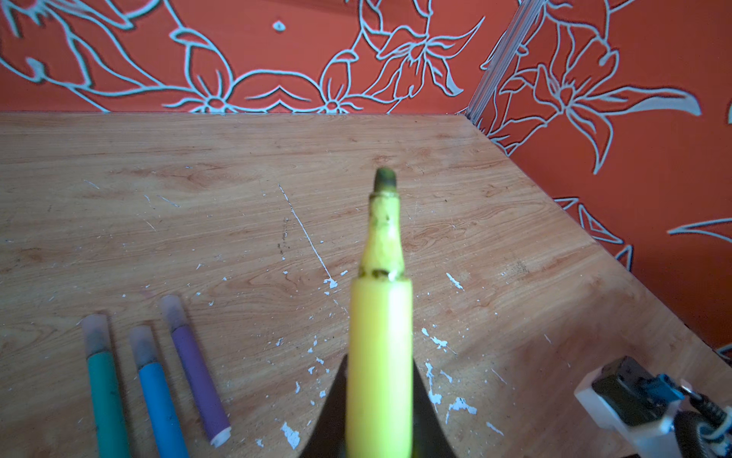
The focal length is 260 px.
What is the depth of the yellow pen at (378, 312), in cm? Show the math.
Actual size ≈ 1.5 cm
Edge pixels: (350, 312), (411, 313)
Size in the image = √((411 - 350)² + (313 - 312)²) = 61 px
Depth = focal length · actual size / size in the image = 260 · 1.5 / 61 = 6.4 cm
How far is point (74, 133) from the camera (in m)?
0.36
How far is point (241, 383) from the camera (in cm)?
23.2
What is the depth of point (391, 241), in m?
0.06
